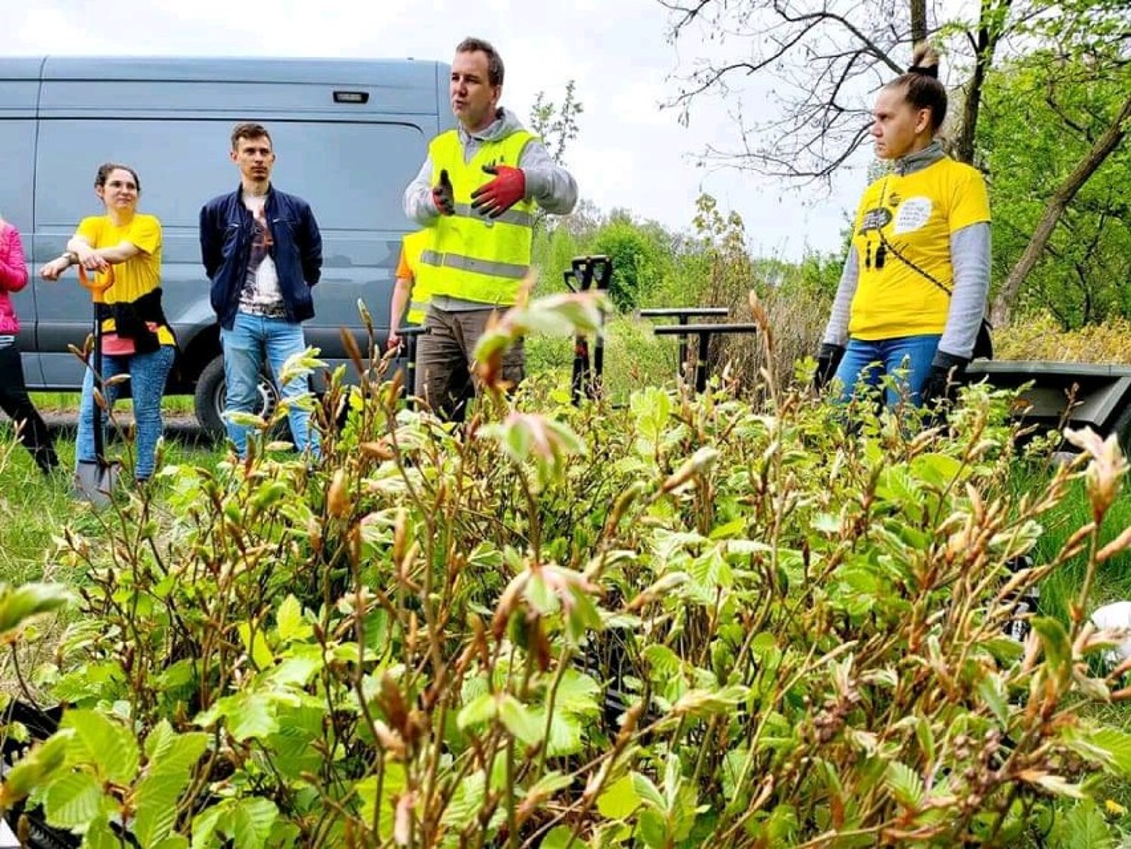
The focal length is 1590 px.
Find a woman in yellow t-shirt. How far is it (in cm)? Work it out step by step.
Location: (912, 254)
Edges: (891, 405), (931, 49)
Apparent span = sqrt((931 - 891)**2 + (405 - 49)**2) = 358 px
Actual span ~ 107.0 cm
Depth = focal length * actual span / apparent span = 1590 * 107.0 / 358 = 475.2 cm
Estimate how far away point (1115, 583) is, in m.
4.711
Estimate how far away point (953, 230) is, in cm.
468.4
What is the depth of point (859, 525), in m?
2.670
